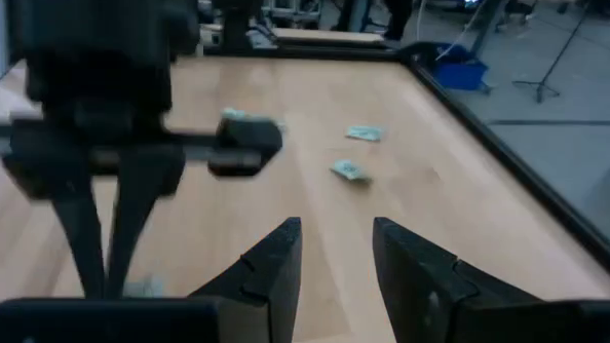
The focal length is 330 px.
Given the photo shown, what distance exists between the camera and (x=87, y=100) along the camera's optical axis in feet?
0.502

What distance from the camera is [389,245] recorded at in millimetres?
89

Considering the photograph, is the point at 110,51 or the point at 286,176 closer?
the point at 110,51

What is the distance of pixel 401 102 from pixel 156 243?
0.469 meters

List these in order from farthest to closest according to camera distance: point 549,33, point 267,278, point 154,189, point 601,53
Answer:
point 549,33, point 601,53, point 154,189, point 267,278

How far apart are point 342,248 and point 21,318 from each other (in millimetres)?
315

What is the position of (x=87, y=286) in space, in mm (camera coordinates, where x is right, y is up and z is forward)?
(-95, -50, 143)

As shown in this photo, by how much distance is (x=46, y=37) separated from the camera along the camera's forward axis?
120 millimetres

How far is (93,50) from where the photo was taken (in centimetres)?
12.5

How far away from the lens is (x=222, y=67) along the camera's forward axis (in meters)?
0.620

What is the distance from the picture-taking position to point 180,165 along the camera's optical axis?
0.557 feet

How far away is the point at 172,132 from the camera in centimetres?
18.2

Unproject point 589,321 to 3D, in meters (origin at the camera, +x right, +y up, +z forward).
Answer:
(0.030, -0.016, 0.035)

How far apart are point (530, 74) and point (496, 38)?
993 millimetres

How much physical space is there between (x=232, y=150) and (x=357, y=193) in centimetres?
23.5

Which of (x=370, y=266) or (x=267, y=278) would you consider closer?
(x=267, y=278)

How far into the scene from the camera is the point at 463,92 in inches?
107.21

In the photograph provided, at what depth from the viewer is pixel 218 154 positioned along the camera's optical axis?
19.4 centimetres

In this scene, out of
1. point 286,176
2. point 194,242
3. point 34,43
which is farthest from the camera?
point 286,176

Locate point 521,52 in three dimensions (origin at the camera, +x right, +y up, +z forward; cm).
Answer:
(241.2, 132.4, 370.2)

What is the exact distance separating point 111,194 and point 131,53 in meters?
0.271

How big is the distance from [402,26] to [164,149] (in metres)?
3.016
